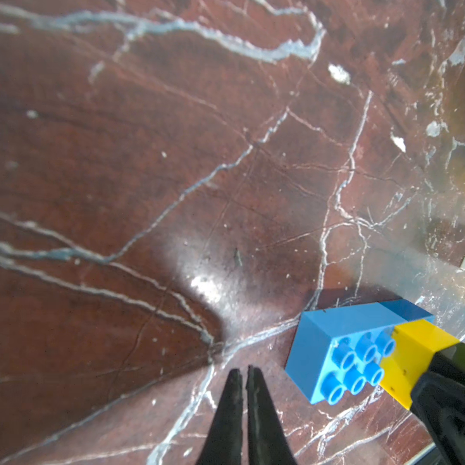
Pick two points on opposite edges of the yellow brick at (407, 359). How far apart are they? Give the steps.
Physical span ≈ 4.5 cm
Opposite edges: (385, 390), (433, 325)
Span in pixels = √((433 - 385)² + (390 - 325)²) = 81 px
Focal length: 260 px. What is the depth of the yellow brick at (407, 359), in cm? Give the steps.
Distance from the camera = focal length · physical span / span in pixels = 260 · 4.5 / 81 = 14.4 cm
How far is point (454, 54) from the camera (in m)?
0.120
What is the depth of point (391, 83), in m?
0.105
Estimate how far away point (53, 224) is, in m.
0.062
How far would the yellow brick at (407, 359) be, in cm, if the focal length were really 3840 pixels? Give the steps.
Distance from the camera = focal length · physical span / span in pixels = 3840 · 4.5 / 81 = 213.3 cm
